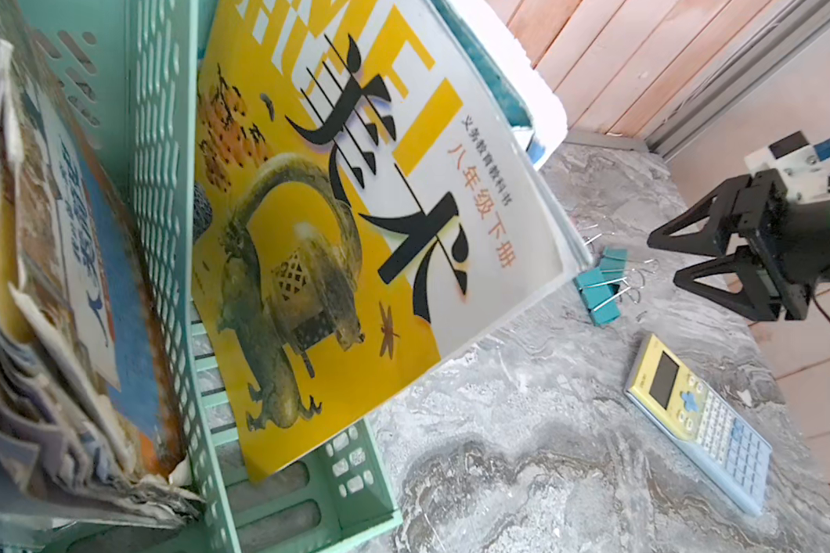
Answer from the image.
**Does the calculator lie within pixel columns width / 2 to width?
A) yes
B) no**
A)

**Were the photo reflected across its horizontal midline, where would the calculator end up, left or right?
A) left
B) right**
B)

